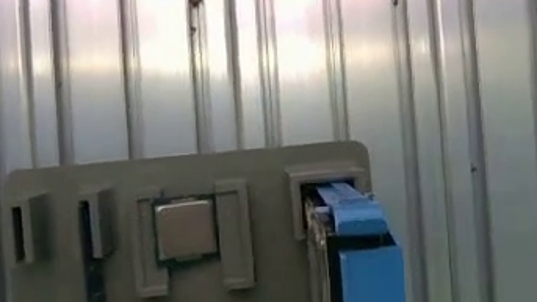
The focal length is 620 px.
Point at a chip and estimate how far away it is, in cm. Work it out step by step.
Location: (183, 232)
Endpoints: (183, 199), (188, 260)
Apparent span = sqrt((188 - 183)**2 + (260 - 199)**2) = 61 px
Actual span ~ 3.4 cm
Distance from the camera = focal length * actual span / apparent span = 620 * 3.4 / 61 = 34.6 cm
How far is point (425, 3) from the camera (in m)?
0.371
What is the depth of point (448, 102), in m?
0.370
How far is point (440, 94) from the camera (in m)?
0.371
